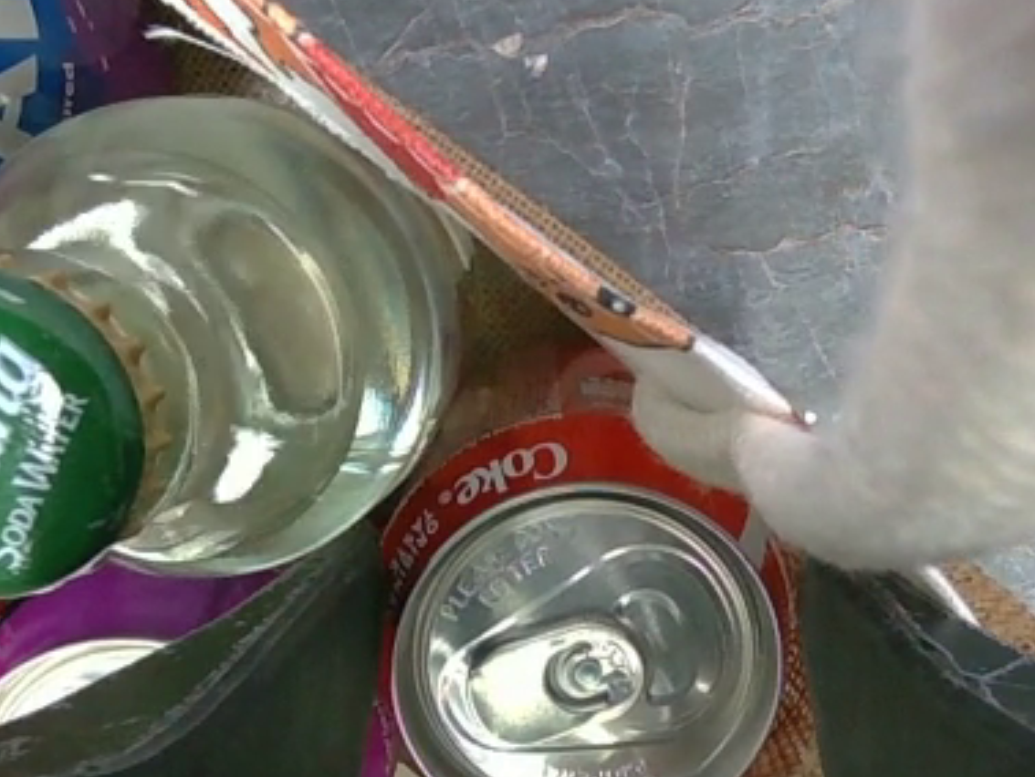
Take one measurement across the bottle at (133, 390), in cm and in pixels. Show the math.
Actual span ≈ 5.7 cm
Opposite edges: (106, 108), (151, 571)
Span in pixels = √((151 − 106)² + (571 − 108)²) = 465 px
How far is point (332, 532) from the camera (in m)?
0.140
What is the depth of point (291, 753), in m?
0.106
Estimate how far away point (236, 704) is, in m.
0.090
